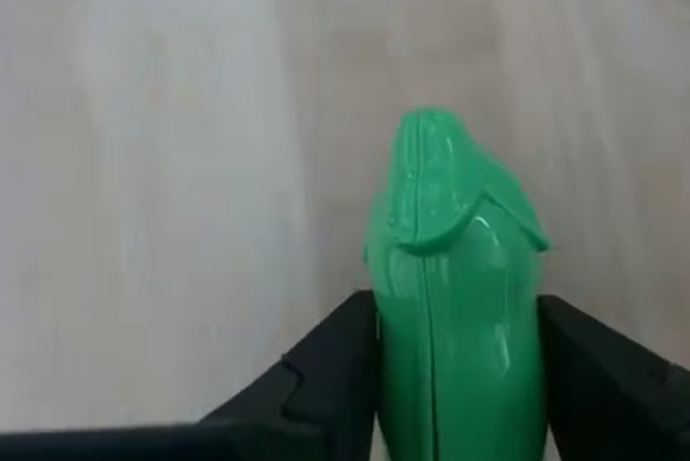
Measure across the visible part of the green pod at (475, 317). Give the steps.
True size: about 2.5 cm
Endpoints: (383, 318), (535, 317)
Size in pixels = sqrt((535 - 383)^2 + (318 - 317)^2) = 152 px
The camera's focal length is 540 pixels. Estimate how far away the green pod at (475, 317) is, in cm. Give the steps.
Depth = focal length * true size / size in pixels = 540 * 2.5 / 152 = 8.9 cm
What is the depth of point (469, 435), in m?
0.082
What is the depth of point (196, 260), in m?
0.120
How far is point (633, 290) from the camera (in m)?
0.114
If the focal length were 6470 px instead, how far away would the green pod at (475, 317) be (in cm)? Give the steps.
Depth = focal length * true size / size in pixels = 6470 * 2.5 / 152 = 106.4 cm
